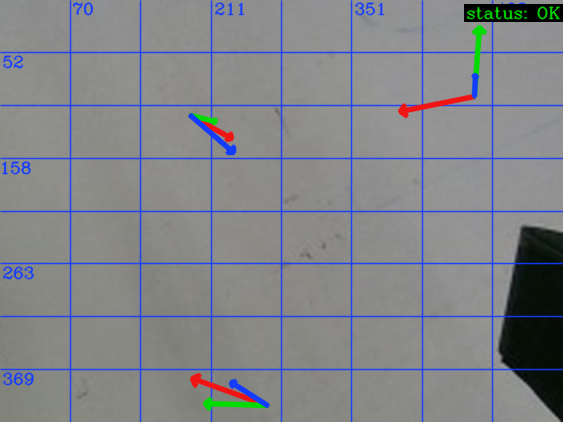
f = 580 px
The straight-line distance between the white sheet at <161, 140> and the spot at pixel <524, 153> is one hundred seventy-nine millimetres.
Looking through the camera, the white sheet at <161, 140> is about two hundred seventy-four millimetres away.
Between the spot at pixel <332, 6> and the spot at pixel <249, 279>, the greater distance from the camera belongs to the spot at pixel <332, 6>.
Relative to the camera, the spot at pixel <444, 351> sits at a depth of two hundred seventy-five millimetres.
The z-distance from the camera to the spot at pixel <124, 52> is two hundred eighty-one millimetres.
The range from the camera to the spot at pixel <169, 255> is two hundred sixty-two millimetres.
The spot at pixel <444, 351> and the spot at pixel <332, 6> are one hundred seventy-nine millimetres apart.
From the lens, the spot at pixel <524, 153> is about three hundred eight millimetres away.
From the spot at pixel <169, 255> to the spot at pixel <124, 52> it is one hundred five millimetres.
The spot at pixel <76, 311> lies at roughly two hundred forty-seven millimetres from the camera.
